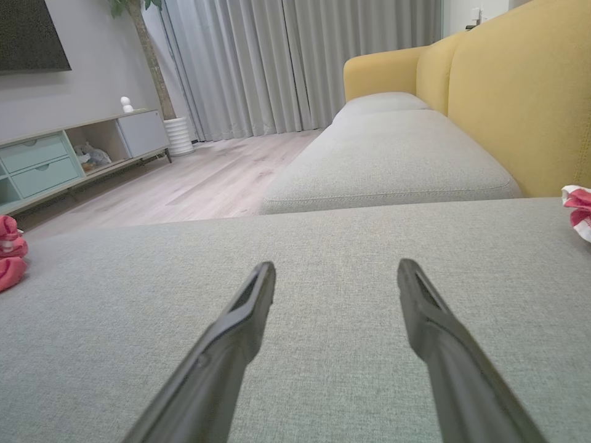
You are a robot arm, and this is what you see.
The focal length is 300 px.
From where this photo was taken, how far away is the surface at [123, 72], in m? About 3.09 metres.
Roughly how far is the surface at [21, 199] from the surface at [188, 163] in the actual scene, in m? About 1.30 metres.
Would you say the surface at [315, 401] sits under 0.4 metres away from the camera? Yep.
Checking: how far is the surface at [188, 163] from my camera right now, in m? About 2.98 metres.
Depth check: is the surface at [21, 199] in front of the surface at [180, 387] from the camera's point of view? Nope.
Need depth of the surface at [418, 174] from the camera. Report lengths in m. About 0.60 metres.
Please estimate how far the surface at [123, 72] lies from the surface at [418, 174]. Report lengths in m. About 3.34 metres.
